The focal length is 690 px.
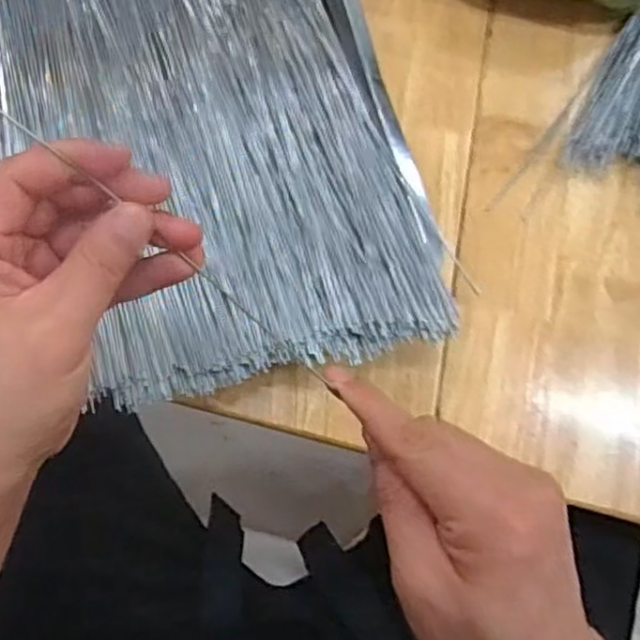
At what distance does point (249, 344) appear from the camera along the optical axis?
0.411 metres

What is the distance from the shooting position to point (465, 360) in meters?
0.490

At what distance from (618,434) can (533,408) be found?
52 mm

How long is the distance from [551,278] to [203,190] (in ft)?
0.788

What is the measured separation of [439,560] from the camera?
0.310 metres

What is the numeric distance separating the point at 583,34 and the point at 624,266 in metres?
0.180

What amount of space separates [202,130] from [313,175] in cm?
7.9

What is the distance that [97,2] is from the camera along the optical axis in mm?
469

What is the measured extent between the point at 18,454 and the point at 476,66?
43.6 cm

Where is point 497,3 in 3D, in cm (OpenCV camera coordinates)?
(12.9, -24.8, 55.4)

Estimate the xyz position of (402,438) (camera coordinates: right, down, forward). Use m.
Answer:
(0.028, 0.046, 0.307)

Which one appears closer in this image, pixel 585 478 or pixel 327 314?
pixel 327 314

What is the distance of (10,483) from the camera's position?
25.2cm

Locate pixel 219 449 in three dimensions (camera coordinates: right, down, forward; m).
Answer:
(-0.148, 0.170, 0.955)

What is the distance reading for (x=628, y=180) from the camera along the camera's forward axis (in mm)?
529

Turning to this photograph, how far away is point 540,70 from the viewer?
54.3cm

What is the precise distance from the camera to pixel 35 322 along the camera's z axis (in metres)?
0.235

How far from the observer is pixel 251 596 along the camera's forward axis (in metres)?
0.557

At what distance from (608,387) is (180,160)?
30.6cm
